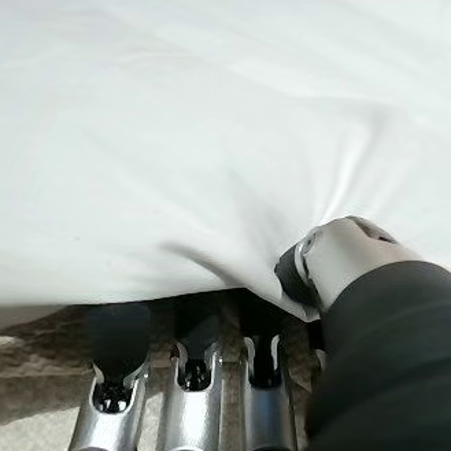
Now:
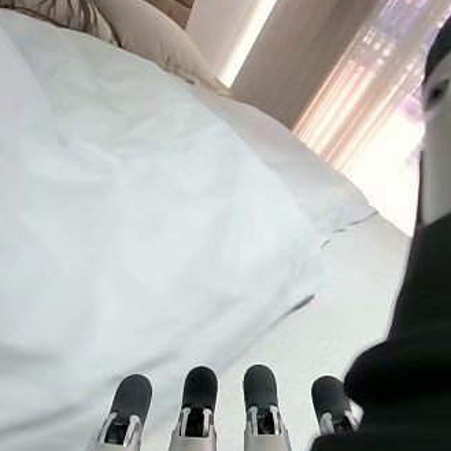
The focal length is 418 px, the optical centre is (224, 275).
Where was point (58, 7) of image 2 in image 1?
out of view
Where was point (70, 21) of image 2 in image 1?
out of view
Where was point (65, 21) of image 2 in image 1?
out of view
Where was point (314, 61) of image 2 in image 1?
out of view
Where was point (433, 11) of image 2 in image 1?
out of view
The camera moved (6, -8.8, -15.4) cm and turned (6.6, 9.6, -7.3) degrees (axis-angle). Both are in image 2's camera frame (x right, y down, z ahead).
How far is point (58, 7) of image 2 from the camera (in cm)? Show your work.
Same point in image 1: out of view, so can't triangulate
Depth ~ 108.9 cm
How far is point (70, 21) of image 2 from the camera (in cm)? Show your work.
Same point in image 1: out of view, so can't triangulate
Depth ~ 112.4 cm
